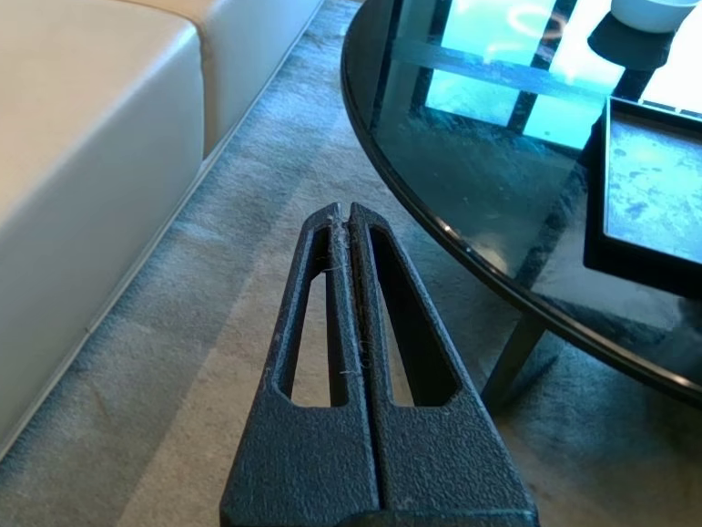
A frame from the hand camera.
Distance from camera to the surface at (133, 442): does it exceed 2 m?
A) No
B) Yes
A) No
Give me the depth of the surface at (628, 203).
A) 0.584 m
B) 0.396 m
A) 0.584 m
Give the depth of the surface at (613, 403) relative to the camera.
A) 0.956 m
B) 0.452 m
A) 0.956 m
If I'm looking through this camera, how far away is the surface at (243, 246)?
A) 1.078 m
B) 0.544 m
A) 1.078 m
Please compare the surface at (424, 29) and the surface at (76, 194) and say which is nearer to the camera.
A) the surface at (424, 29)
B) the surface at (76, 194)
B) the surface at (76, 194)
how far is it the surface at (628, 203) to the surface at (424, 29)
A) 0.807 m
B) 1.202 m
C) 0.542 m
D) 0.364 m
D) 0.364 m
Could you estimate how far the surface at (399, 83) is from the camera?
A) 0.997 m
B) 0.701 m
B) 0.701 m
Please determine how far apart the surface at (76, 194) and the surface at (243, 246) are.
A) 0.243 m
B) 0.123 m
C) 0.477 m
C) 0.477 m
